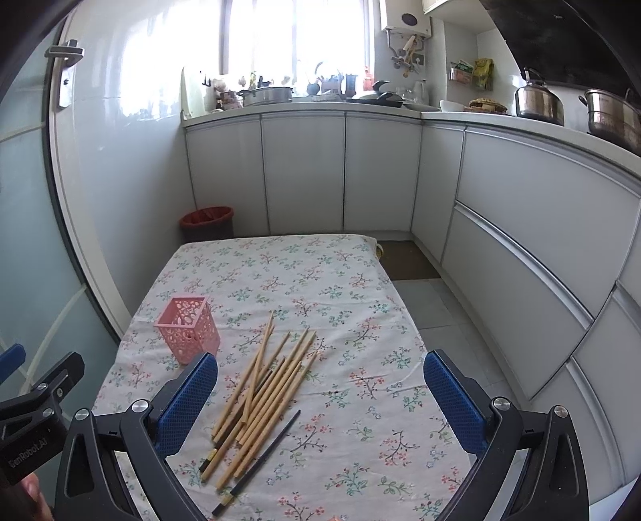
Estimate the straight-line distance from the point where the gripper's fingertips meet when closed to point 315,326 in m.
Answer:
0.332

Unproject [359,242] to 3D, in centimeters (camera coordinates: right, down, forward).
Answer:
(11.1, -11.6, 71.9)

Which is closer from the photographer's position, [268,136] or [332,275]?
[332,275]

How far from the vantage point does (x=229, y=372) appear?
368 mm

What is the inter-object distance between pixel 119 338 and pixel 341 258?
616 mm

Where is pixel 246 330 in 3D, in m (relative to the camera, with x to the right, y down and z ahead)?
(-0.143, 0.091, 0.446)

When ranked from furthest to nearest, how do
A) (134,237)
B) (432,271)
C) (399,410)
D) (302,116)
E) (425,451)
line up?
(432,271), (302,116), (134,237), (399,410), (425,451)

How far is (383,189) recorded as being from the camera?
1.209 metres

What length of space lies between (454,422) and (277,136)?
4.017 ft

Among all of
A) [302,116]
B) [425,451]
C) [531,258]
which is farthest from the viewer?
[302,116]

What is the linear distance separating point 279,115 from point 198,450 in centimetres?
122.7

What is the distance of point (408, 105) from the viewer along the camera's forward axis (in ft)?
3.435

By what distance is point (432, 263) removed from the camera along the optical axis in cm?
119.8

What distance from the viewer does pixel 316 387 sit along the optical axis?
0.348m

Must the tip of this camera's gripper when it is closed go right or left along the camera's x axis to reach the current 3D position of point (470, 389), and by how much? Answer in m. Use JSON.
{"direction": "right", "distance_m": 0.054}

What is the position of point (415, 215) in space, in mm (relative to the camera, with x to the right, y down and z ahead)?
(522, -370, 1274)

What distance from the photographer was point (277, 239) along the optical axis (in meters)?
0.736

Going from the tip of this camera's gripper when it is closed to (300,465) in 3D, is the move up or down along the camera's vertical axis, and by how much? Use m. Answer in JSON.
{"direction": "down", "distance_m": 0.193}

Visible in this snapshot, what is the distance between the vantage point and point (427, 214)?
3.715 feet

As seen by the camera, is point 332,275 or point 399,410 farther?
point 332,275

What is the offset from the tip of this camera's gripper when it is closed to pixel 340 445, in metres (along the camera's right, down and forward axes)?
(0.023, 0.176, 0.142)

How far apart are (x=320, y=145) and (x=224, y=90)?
0.931 metres

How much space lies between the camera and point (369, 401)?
325 mm

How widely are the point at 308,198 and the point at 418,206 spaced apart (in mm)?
595

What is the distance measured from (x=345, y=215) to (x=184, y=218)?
0.826 m

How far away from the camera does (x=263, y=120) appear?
3.137 feet

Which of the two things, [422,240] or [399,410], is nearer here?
[399,410]
